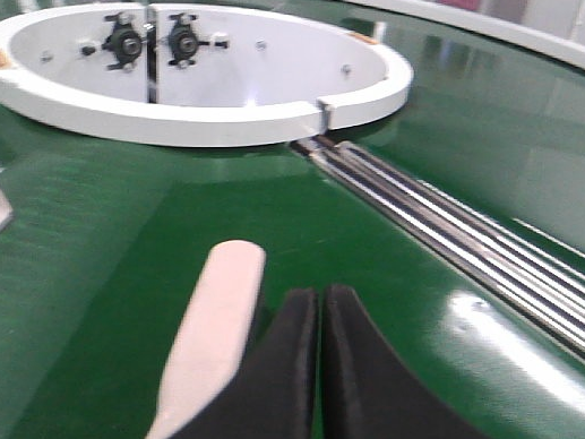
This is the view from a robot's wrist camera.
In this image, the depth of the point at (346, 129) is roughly 75.4 centimetres.
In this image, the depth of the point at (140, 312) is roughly 41.0 centimetres.
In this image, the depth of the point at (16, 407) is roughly 33.5 centimetres.
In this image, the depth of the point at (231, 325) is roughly 32.7 centimetres.
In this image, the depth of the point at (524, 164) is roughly 71.6 centimetres.
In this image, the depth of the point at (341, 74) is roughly 106.9 centimetres.
